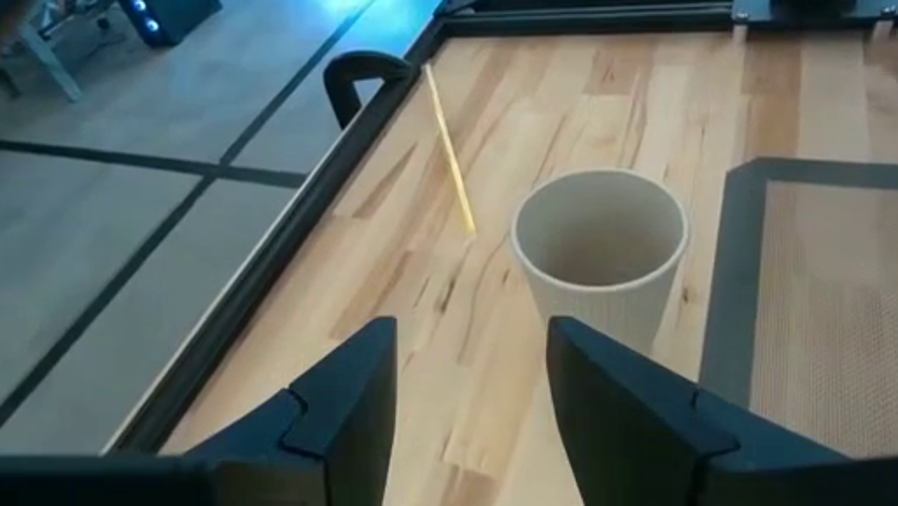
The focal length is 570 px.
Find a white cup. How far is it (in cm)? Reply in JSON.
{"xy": [601, 223], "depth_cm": 31.7}
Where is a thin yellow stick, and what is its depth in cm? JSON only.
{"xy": [429, 76], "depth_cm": 62.1}
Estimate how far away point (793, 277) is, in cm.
35.1
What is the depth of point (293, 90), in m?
2.633
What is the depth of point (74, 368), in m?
1.752
